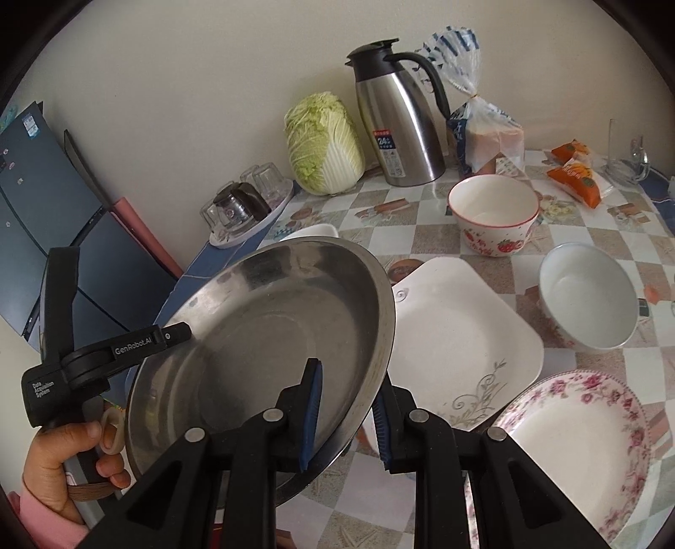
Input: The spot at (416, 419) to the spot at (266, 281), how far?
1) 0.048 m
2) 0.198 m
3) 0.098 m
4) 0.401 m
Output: 2
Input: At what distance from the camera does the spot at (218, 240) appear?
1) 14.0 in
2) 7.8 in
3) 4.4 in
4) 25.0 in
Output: 4
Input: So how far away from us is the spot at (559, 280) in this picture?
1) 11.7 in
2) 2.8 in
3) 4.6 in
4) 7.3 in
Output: 4
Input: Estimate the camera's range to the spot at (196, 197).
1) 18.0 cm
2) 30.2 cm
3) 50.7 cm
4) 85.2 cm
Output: 4
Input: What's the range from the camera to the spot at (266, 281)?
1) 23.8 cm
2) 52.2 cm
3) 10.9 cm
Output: 1
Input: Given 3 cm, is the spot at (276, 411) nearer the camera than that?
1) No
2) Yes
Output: 1
